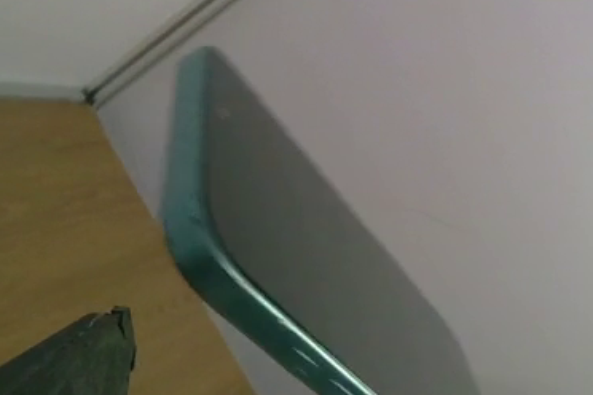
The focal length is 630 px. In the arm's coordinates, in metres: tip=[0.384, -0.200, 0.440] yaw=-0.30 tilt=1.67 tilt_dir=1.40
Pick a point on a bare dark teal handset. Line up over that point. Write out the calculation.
Bare dark teal handset: pixel (268, 244)
Spot straight below the gripper: below the picture
Gap right in the picture ≈ -0.017 m
Gap up in the picture ≈ 0.021 m
Picture right, in the arm's axes = (cos(yaw), sin(yaw)) = (cos(-0.30), sin(-0.30)) = (0.955, -0.296)
Picture up, in the arm's axes = (-sin(yaw), cos(yaw)) = (0.296, 0.955)
Move = gap right × picture right + gap up × picture up = -0.017 × (0.955, -0.296) + 0.021 × (0.296, 0.955) = (-0.010, 0.025) m
Goal = tip + move = (0.384, -0.200) + (-0.010, 0.025) = (0.374, -0.175) m
Distance to move = √((-0.010)² + 0.025²) = 0.027 m
Lined up already (within 0.02 m)? 0.027 ≥ 0.02, so no
